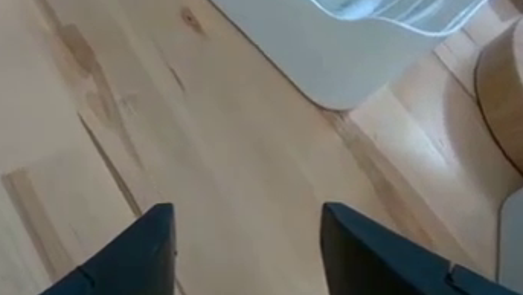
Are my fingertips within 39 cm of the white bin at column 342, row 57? Yes
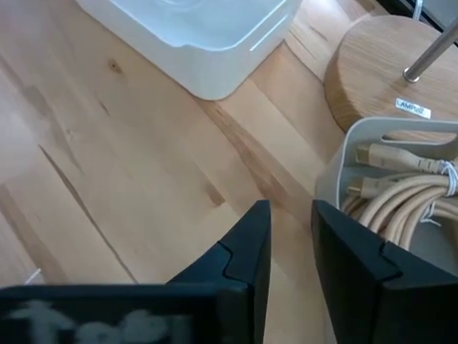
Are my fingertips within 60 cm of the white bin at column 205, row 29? Yes
